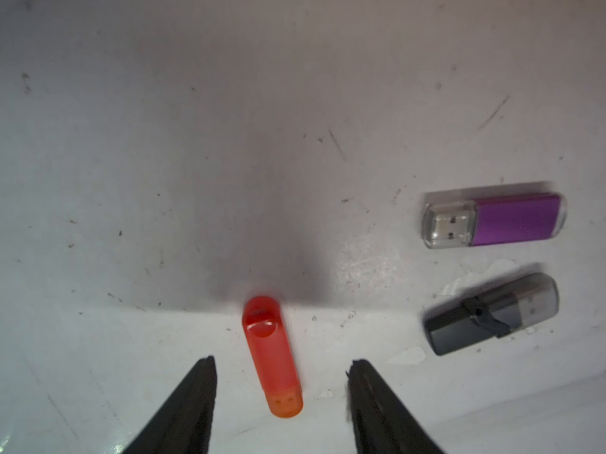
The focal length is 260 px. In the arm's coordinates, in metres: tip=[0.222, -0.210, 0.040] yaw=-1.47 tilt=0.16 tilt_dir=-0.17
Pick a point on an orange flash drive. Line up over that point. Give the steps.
Orange flash drive: pixel (270, 356)
Where the gripper would land: (285, 337)
Gap right in the picture ~ -0.007 m
Gap up in the picture ~ -0.009 m
Picture right, in the arm's axes = (cos(yaw), sin(yaw)) = (cos(-1.47), sin(-1.47)) = (0.101, -0.995)
Picture up, in the arm's axes = (-sin(yaw), cos(yaw)) = (0.995, 0.101)
Move = gap right * picture right + gap up * picture up = -0.007 * (0.101, -0.995) + (-0.009) * (0.995, 0.101) = (-0.010, 0.006) m
New position = tip + move = (0.222, -0.210) + (-0.010, 0.006) = (0.212, -0.204) m
Distance to move = sqrt((-0.010)**2 + 0.006**2) = 0.012 m
Lined up before the move (within 0.02 m)? 0.012 < 0.02, so yes
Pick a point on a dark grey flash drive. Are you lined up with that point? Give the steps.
Dark grey flash drive: pixel (490, 315)
Where the gripper would land: (285, 337)
Gap right in the picture ~ 0.086 m
Gap up in the picture ~ 0.010 m
Picture right, in the arm's axes = (cos(yaw), sin(yaw)) = (cos(-1.47), sin(-1.47)) = (0.101, -0.995)
Picture up, in the arm's axes = (-sin(yaw), cos(yaw)) = (0.995, 0.101)
Move = gap right * picture right + gap up * picture up = 0.086 * (0.101, -0.995) + 0.010 * (0.995, 0.101) = (0.019, -0.085) m
New position = tip + move = (0.222, -0.210) + (0.019, -0.085) = (0.241, -0.295) m
Distance to move = sqrt(0.019**2 + (-0.085)**2) = 0.087 m
Lined up (within 0.02 m)? 0.087 >= 0.02, so no
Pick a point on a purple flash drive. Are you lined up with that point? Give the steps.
Purple flash drive: pixel (502, 219)
Where the gripper would land: (285, 337)
Gap right in the picture ~ 0.080 m
Gap up in the picture ~ 0.050 m
Picture right, in the arm's axes = (cos(yaw), sin(yaw)) = (cos(-1.47), sin(-1.47)) = (0.101, -0.995)
Picture up, in the arm's axes = (-sin(yaw), cos(yaw)) = (0.995, 0.101)
Move = gap right * picture right + gap up * picture up = 0.080 * (0.101, -0.995) + 0.050 * (0.995, 0.101) = (0.058, -0.075) m
New position = tip + move = (0.222, -0.210) + (0.058, -0.075) = (0.280, -0.285) m
Distance to move = sqrt(0.058**2 + (-0.075)**2) = 0.095 m
Lined up (within 0.02 m)? 0.095 >= 0.02, so no
